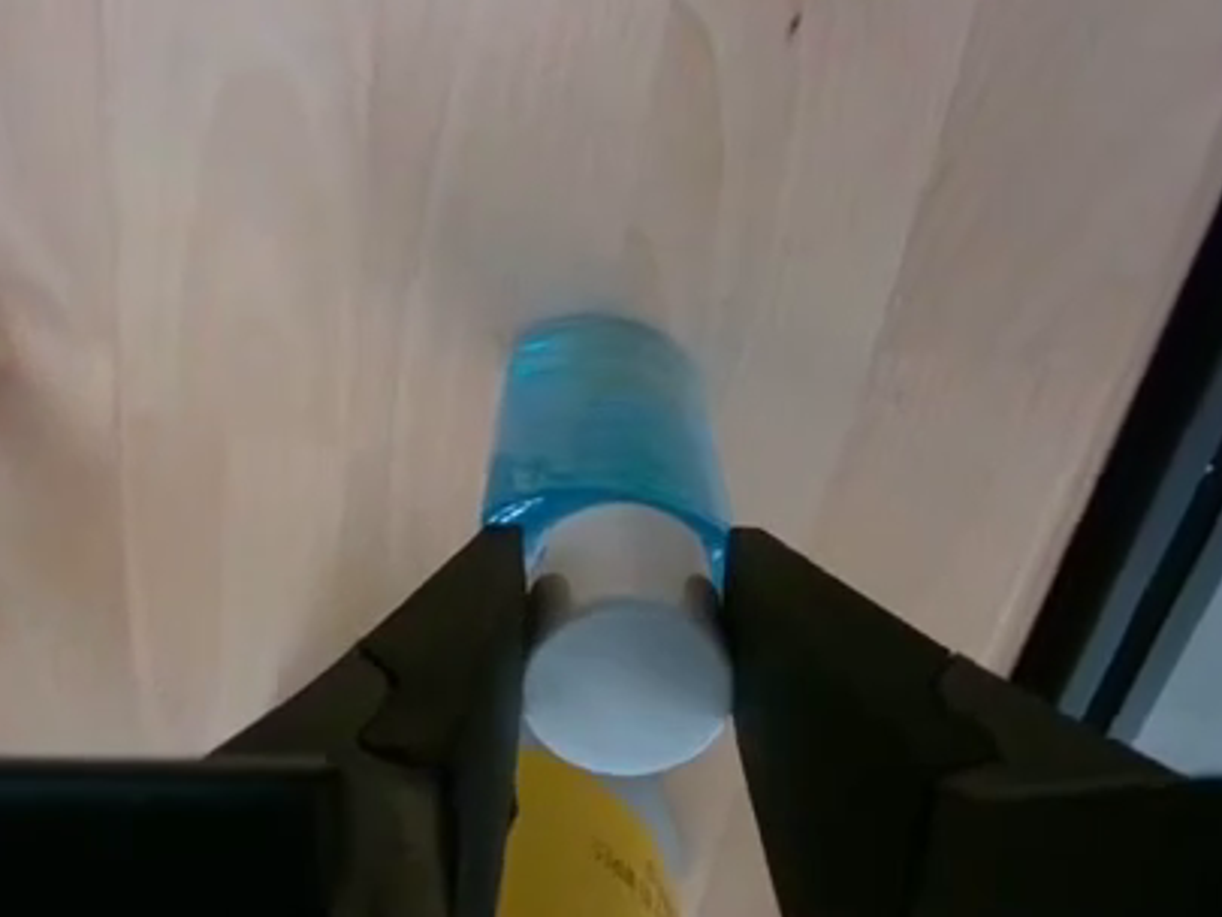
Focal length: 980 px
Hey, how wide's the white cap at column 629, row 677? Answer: 1.7 cm
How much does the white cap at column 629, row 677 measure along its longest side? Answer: 2.8 cm
